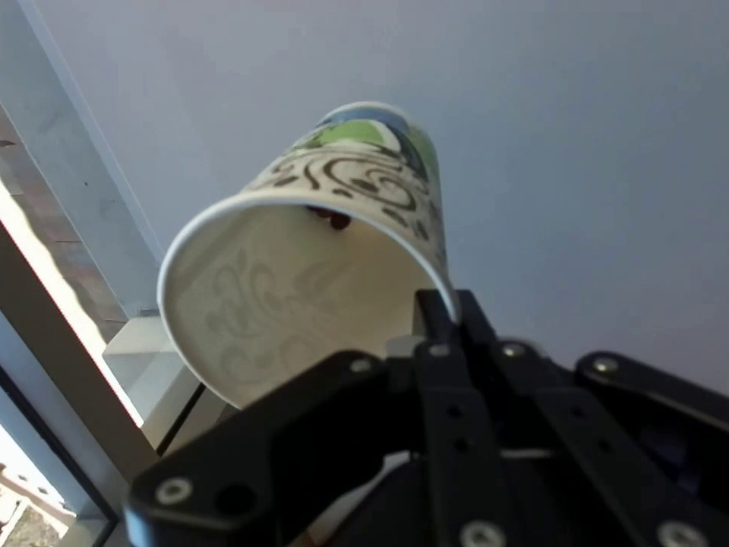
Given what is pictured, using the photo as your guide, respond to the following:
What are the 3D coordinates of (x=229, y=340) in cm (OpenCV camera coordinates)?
(-4.4, 2.2, 18.0)

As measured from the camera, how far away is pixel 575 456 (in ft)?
0.289

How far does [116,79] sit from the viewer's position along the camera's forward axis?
35.2 cm

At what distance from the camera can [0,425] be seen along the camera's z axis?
1.736 ft

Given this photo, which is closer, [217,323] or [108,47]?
[217,323]

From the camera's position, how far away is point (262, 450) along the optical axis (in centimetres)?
9.2

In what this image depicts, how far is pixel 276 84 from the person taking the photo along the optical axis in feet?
1.061

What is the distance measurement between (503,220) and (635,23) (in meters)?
0.118

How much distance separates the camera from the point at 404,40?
0.291 m

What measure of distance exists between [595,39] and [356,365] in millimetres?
226

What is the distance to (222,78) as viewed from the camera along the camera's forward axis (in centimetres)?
33.0

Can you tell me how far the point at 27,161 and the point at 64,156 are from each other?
25.41 inches

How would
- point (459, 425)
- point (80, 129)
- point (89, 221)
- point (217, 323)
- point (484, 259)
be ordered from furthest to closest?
point (89, 221), point (80, 129), point (484, 259), point (217, 323), point (459, 425)

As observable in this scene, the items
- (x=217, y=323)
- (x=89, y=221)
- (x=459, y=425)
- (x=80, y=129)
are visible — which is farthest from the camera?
(x=89, y=221)

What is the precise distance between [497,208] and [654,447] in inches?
9.04

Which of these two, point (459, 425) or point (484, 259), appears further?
point (484, 259)

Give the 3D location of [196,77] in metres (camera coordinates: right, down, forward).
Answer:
(-0.102, -0.119, 0.334)

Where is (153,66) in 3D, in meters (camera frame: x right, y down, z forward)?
(-0.130, -0.128, 0.339)

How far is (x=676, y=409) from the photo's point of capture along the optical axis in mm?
108

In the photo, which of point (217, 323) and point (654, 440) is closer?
point (654, 440)

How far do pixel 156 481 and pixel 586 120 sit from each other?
0.274m

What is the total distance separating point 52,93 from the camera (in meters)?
0.810

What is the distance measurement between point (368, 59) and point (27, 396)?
0.433 m
